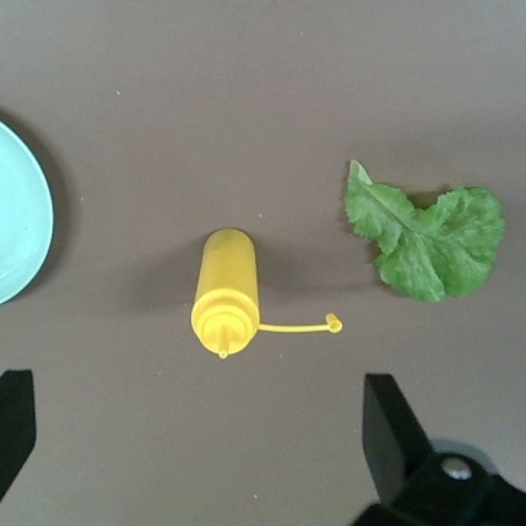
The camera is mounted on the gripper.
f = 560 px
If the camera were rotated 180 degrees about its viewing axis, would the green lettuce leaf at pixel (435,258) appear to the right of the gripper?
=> no
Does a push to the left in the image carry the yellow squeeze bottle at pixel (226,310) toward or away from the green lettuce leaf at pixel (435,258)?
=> away from
